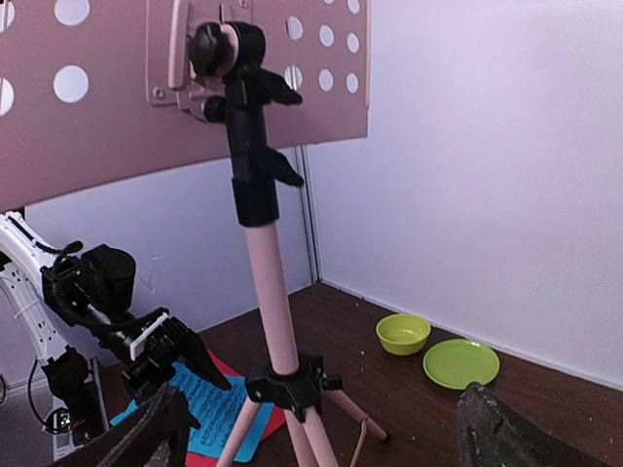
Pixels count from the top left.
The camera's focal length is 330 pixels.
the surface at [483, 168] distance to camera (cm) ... 58
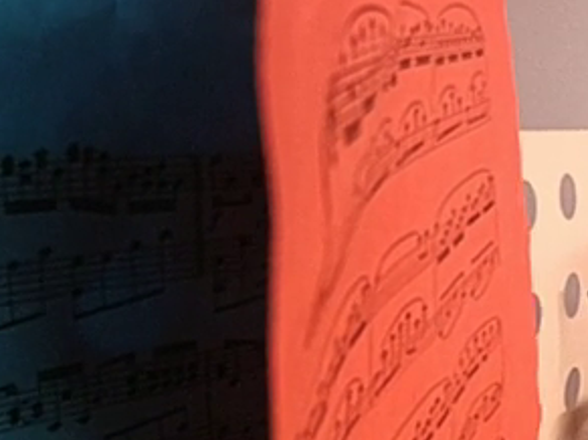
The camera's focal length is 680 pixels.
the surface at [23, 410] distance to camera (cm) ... 11
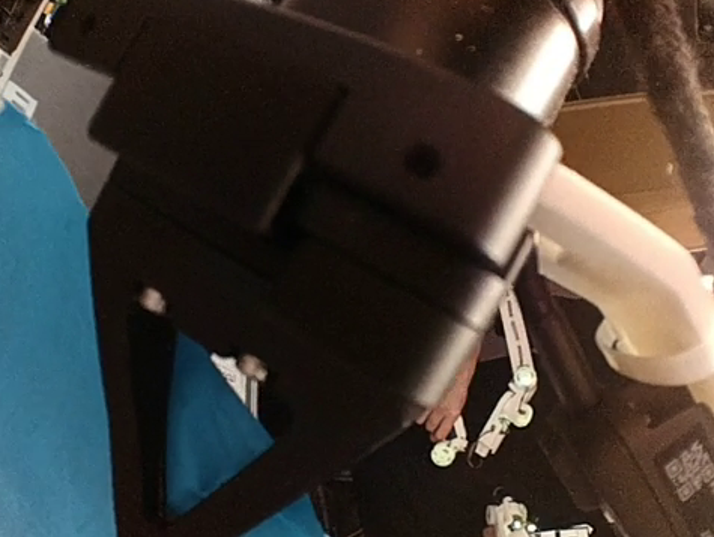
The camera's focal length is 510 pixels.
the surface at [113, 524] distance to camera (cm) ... 10
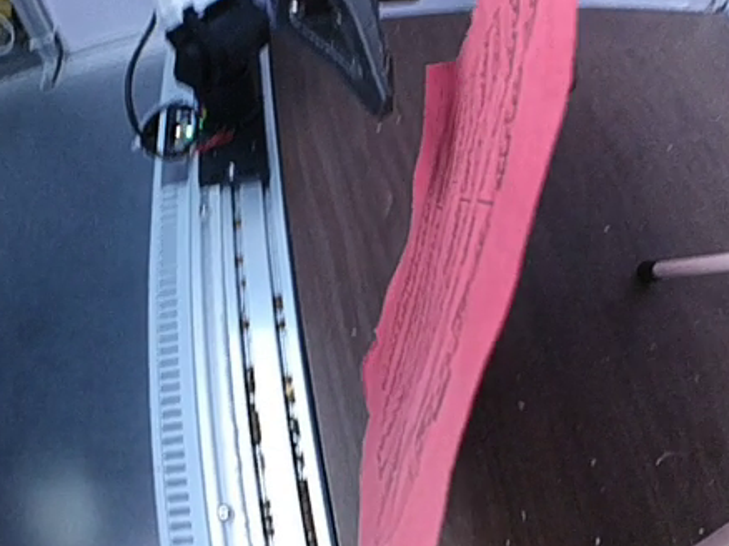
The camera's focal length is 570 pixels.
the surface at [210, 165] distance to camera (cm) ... 54
